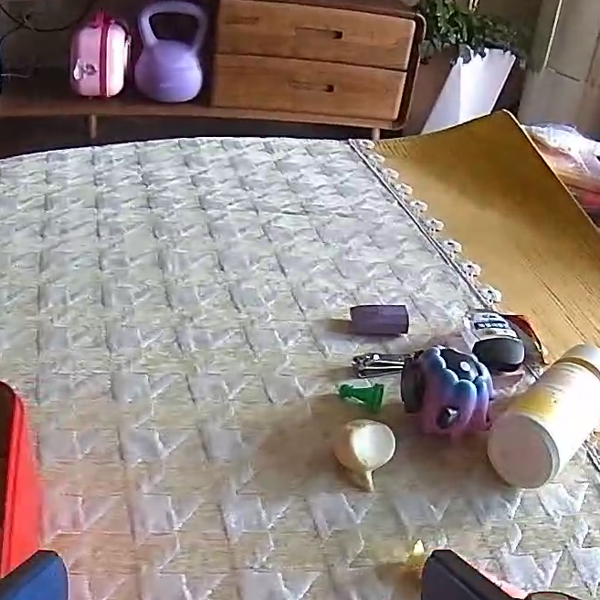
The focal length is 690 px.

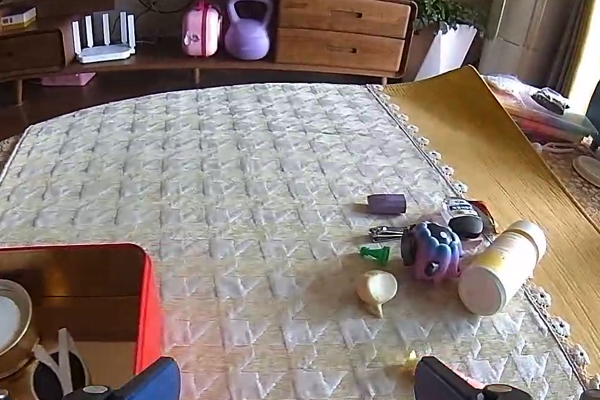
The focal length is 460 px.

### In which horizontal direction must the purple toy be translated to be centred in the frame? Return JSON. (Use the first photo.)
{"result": "left"}

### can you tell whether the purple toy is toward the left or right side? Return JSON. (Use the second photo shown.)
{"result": "right"}

